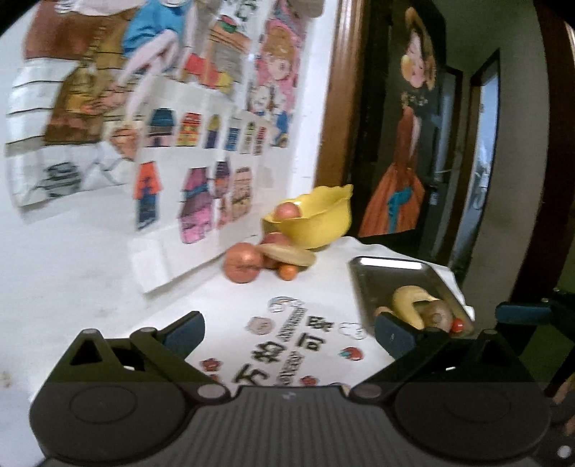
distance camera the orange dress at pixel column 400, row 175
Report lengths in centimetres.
115.1 cm or so.
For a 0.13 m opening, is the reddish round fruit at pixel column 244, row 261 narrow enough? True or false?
True
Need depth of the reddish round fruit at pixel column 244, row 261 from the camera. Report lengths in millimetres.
The camera is 426 mm from the reddish round fruit at pixel column 244, row 261.
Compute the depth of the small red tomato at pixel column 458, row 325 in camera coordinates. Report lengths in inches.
Estimated at 14.0 in.
